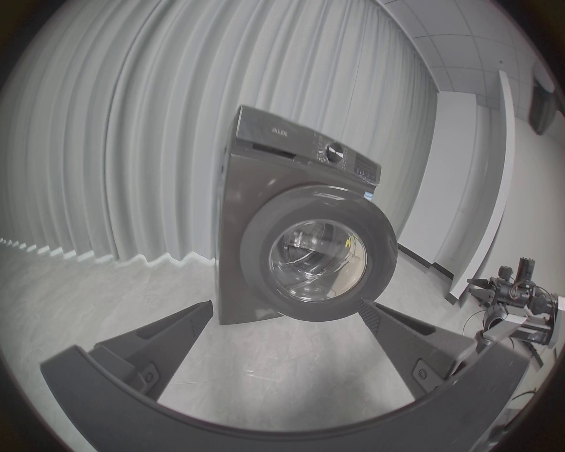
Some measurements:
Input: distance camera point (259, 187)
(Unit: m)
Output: 0.407 meters
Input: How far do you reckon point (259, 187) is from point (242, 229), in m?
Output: 0.132 meters
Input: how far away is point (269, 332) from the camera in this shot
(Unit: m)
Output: 0.651 meters
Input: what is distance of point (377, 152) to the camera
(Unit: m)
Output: 1.222 meters
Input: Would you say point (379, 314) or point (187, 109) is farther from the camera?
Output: point (187, 109)
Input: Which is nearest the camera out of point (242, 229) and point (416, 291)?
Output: point (242, 229)
